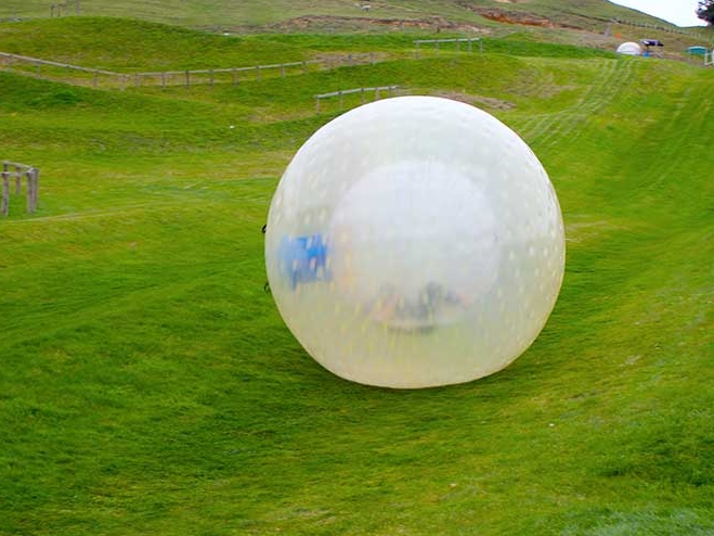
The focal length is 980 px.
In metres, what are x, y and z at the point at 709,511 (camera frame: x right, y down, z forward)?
(3.37, 2.33, 9.43)

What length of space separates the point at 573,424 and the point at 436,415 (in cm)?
221

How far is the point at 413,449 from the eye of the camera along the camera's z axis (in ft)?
42.0

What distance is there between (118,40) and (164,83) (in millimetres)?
8617

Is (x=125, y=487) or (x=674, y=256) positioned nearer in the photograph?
(x=125, y=487)

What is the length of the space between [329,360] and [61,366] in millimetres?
4332

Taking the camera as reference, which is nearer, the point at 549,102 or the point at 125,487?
the point at 125,487

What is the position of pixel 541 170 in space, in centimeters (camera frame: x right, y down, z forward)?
(266, -140, 1416)

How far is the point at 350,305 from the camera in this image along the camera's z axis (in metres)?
12.7

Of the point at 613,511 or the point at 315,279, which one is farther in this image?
the point at 315,279

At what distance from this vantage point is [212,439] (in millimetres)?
13757

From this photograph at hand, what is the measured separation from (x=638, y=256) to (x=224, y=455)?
50.3 feet

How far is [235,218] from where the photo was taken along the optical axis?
28.2 m

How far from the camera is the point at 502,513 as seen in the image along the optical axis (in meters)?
10.1

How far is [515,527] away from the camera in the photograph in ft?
31.1

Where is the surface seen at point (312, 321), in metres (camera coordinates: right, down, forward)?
(-0.60, 0.73, 13.40)

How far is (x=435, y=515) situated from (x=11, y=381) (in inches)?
285

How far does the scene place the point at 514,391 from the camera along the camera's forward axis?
14.8m

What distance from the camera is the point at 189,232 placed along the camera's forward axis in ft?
85.7

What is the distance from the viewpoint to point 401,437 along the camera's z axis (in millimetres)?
13343

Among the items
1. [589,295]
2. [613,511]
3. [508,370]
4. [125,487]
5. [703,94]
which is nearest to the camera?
[613,511]

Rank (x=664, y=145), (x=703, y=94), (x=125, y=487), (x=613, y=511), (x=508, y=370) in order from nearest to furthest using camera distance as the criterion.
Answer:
1. (x=613, y=511)
2. (x=125, y=487)
3. (x=508, y=370)
4. (x=664, y=145)
5. (x=703, y=94)

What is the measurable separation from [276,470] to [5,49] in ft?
166
